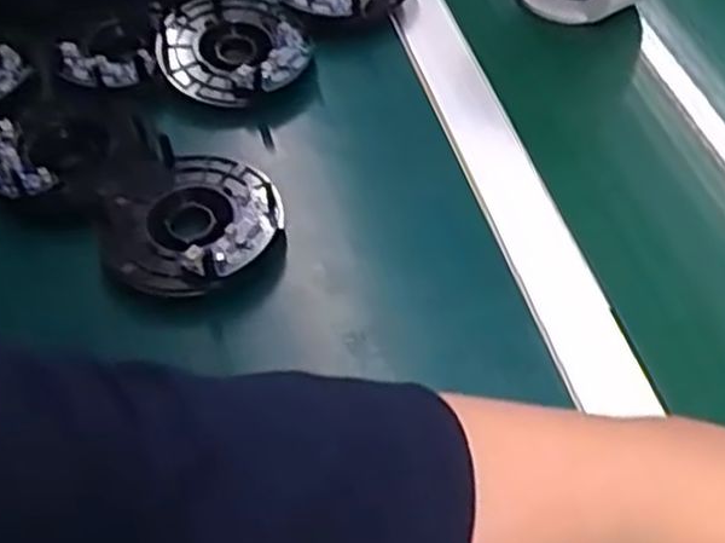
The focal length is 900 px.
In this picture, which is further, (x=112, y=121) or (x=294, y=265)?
(x=294, y=265)

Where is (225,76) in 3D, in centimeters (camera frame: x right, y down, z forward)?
(-9.0, -12.9, 59.7)

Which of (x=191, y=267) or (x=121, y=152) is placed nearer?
(x=191, y=267)

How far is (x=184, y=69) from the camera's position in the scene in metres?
0.61

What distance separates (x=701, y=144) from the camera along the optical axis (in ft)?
1.85

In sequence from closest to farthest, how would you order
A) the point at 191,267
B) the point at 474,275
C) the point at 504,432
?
the point at 504,432
the point at 191,267
the point at 474,275

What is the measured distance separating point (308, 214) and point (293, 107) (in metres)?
0.09

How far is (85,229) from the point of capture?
0.52 metres

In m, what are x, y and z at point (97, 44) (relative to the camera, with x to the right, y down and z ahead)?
(-0.184, -0.158, 0.631)

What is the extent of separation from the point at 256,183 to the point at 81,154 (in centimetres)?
11.5

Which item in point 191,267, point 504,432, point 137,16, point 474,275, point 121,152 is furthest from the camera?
point 474,275

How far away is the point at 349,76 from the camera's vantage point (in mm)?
639

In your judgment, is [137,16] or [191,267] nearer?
[191,267]

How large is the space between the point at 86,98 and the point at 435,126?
0.25 meters

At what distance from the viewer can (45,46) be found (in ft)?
1.99

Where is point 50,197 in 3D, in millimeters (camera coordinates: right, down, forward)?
(-183, -43, 533)

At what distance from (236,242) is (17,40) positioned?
24.5cm

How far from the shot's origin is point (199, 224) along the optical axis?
1.711 ft

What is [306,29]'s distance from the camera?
2.073ft

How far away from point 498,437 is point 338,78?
43.8 cm

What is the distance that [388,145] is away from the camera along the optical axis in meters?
0.67

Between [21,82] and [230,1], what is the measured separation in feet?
0.50

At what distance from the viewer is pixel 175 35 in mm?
619
